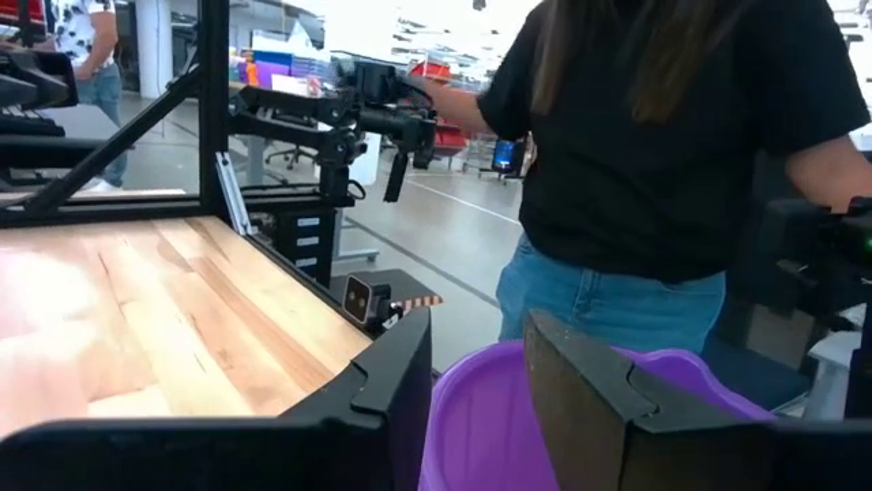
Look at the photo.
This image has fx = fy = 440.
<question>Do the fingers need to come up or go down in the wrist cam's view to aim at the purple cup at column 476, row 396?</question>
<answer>down</answer>
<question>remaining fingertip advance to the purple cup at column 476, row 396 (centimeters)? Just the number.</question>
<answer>7.5</answer>
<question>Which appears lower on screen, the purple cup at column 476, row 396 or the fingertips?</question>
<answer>the purple cup at column 476, row 396</answer>
